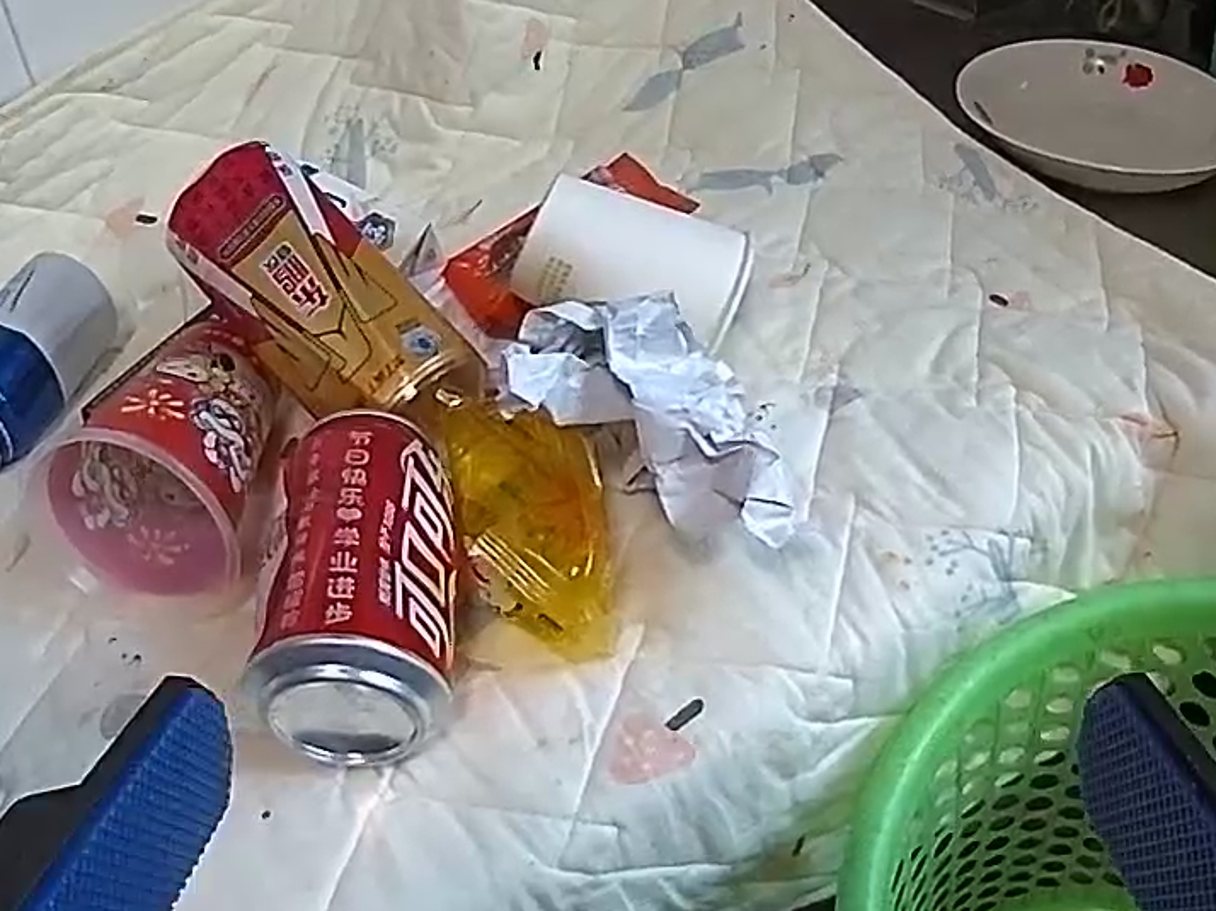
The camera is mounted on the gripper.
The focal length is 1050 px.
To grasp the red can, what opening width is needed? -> 5.7 cm
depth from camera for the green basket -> 40.0 cm
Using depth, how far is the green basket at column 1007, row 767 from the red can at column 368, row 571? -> 27.4 cm
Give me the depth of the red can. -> 30.3 cm
